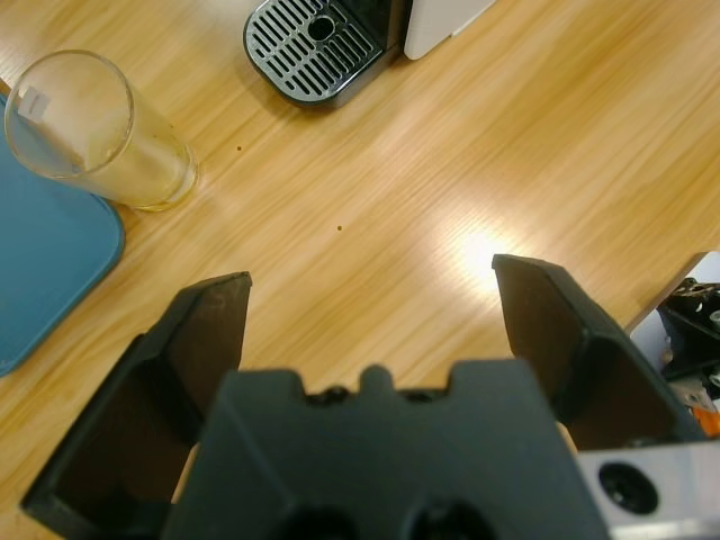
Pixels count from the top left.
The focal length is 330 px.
Prompt: Check the photo: how much farther is the point at (558, 231) than the point at (135, 467)? Give it in inches. Answer in JSON.
Response: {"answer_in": 7.8}

Prompt: Give me the range from the camera to the point at (210, 98). Give it in inches. Answer in JSON.
Response: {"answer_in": 10.1}

Prompt: distance from the point at (210, 98) to the point at (336, 223)? Give it in inches. Answer in JSON.
Response: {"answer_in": 5.4}

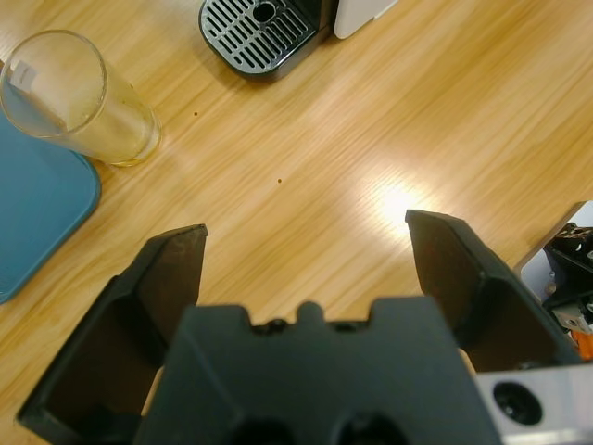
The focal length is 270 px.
Prompt: Check the photo: how much farther is the point at (370, 20) than the point at (112, 370)? Give it in inches. Answer in JSON.
Response: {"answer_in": 7.5}

Prompt: Give me the range from the camera to the point at (497, 380). Give it in inches. Answer in JSON.
Response: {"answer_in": 1.8}

Prompt: distance from the point at (497, 380) to the point at (112, 370)? Give it in inches. Answer in JSON.
Response: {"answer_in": 3.3}

